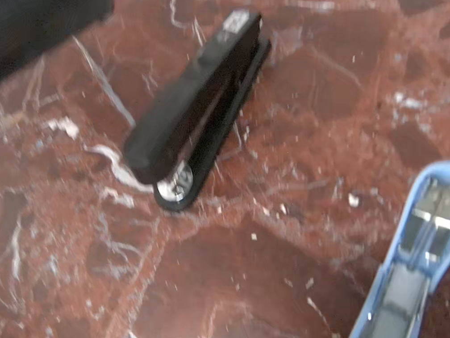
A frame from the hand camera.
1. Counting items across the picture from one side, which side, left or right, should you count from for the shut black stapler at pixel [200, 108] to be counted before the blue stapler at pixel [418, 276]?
Left.
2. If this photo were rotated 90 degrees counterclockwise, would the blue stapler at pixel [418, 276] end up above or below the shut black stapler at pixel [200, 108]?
Above.
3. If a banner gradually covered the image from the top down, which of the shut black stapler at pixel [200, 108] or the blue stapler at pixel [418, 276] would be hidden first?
The shut black stapler.
